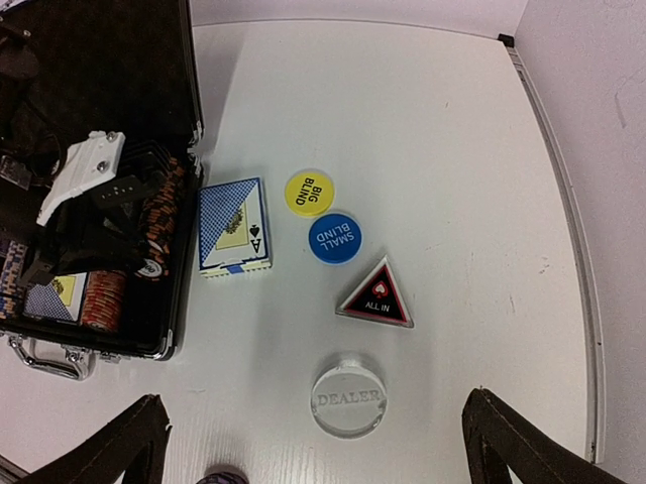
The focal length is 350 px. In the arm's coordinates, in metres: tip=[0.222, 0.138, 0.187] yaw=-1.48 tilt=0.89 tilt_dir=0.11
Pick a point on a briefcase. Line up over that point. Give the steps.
Briefcase: pixel (111, 70)
Spot straight below the gripper: (322, 401)
Error right in the picture: about -0.213 m
Error up in the picture: about 0.304 m
Picture right, in the arm's axes = (cos(yaw), sin(yaw)) = (cos(-1.48), sin(-1.48)) = (0.091, -0.996)
Picture up, in the arm's axes = (-sin(yaw), cos(yaw)) = (0.996, 0.091)
Move = error right * picture right + error up * picture up = -0.213 * (0.091, -0.996) + 0.304 * (0.996, 0.091) = (0.283, 0.240) m
New position = tip + move = (0.222, 0.138) + (0.283, 0.240) = (0.505, 0.378) m
Length of the move = sqrt(0.283^2 + 0.240^2) = 0.371 m
Lined up already (within 0.02 m)? 0.371 >= 0.02, so no
